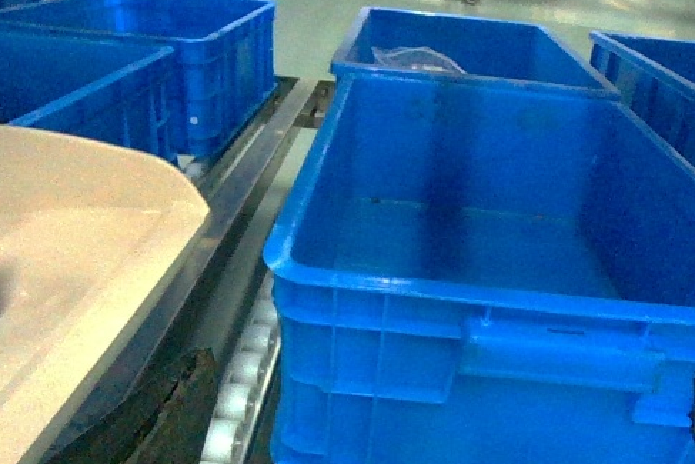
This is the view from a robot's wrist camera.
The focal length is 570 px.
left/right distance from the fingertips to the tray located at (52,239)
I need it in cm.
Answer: 18.4 centimetres to the left
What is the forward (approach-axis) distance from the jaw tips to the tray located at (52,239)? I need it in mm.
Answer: 167 millimetres
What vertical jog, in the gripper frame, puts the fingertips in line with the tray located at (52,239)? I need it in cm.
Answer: 8.2 centimetres down
